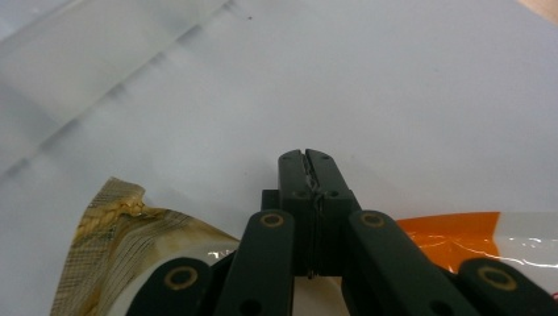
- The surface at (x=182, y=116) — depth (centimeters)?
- Roughly 13.3 centimeters.
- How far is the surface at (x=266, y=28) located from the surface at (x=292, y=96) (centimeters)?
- Close to 4.4 centimeters.
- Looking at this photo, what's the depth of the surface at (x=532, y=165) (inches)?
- It's about 5.6 inches away.
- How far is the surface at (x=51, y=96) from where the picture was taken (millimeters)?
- About 110 millimeters from the camera.
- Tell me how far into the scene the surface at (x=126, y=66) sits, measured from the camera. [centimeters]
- Roughly 12.9 centimeters.
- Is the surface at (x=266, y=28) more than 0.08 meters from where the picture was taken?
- yes
